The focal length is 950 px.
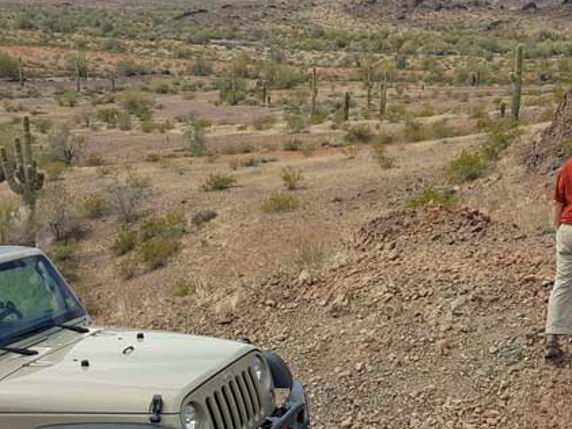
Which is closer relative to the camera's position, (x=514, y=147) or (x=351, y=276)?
(x=351, y=276)

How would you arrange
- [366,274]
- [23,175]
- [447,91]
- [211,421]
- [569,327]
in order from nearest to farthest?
[211,421] → [569,327] → [366,274] → [23,175] → [447,91]

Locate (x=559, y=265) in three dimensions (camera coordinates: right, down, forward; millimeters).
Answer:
(1937, 360, 6665)

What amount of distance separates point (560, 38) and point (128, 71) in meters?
35.3

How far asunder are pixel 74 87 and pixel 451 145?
3171 centimetres

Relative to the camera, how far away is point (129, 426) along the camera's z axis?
4.26 m

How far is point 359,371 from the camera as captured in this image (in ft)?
24.6

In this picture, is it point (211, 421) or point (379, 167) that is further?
point (379, 167)

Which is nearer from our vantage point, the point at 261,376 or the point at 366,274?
the point at 261,376

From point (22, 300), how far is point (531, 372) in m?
3.56

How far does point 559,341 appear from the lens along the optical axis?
6.76 metres

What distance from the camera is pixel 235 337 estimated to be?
904cm

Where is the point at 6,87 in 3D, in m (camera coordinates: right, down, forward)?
(-14.05, -6.35, 49.09)

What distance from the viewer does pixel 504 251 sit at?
902 cm

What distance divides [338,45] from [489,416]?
70.0 meters

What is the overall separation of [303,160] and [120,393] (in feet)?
64.8

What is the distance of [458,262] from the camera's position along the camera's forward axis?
349 inches

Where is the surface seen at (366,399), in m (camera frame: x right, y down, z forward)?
(0.60, 1.40, 7.09)

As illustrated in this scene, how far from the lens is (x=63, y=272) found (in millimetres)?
15223

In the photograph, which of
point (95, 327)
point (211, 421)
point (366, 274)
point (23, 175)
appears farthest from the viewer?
point (23, 175)

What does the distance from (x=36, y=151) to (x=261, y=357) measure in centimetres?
2347

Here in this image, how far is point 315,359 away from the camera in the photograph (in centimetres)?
805

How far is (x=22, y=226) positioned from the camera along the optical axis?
1744 centimetres
